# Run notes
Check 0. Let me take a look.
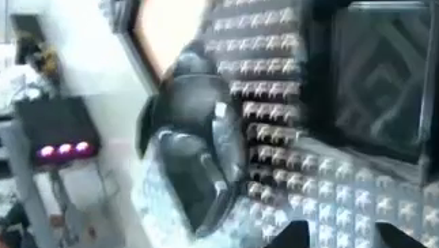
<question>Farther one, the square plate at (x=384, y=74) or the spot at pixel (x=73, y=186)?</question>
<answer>The spot at pixel (x=73, y=186).</answer>
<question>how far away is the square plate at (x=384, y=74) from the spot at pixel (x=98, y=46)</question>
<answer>362.7 centimeters.</answer>
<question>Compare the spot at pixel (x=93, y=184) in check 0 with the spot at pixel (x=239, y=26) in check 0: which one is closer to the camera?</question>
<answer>The spot at pixel (x=239, y=26) in check 0.</answer>
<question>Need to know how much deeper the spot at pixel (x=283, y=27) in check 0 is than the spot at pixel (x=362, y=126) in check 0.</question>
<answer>5.6 centimeters.</answer>
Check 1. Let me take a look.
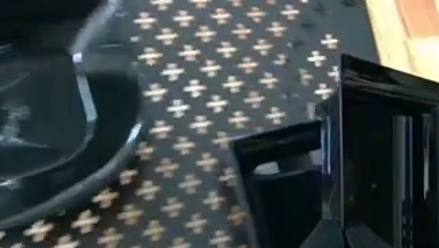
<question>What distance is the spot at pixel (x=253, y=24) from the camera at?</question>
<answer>20.5 centimeters.</answer>
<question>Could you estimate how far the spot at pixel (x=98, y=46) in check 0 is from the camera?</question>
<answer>361.1 centimeters.</answer>
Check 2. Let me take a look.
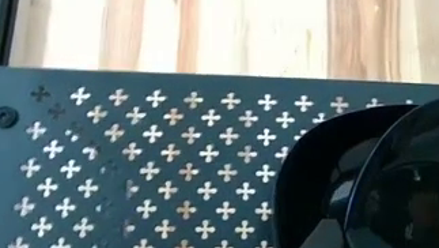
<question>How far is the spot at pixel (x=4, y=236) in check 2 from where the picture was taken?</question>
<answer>19.2 centimeters.</answer>
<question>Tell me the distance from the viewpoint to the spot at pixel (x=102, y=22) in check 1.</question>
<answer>17.5 centimeters.</answer>
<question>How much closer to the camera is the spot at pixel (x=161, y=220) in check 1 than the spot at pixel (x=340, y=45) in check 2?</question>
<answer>18.1 centimeters.</answer>
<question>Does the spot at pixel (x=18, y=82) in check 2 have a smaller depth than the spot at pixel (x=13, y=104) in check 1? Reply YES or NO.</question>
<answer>NO.</answer>
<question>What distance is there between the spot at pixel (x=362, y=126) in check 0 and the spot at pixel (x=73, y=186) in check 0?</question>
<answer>412.8 centimeters.</answer>
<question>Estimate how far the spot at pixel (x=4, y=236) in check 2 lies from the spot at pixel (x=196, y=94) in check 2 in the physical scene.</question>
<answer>9.6 centimeters.</answer>
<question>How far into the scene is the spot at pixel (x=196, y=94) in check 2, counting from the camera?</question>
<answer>20.5 centimeters.</answer>
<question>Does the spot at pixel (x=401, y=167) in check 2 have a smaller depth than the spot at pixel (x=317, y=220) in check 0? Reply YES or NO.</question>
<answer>YES.</answer>
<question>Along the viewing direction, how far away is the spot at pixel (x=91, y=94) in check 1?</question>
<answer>17.7 centimeters.</answer>
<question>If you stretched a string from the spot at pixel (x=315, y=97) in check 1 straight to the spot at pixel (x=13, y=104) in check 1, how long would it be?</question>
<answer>11.8 centimeters.</answer>
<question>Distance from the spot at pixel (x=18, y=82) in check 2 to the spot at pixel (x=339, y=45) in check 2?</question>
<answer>23.8 centimeters.</answer>
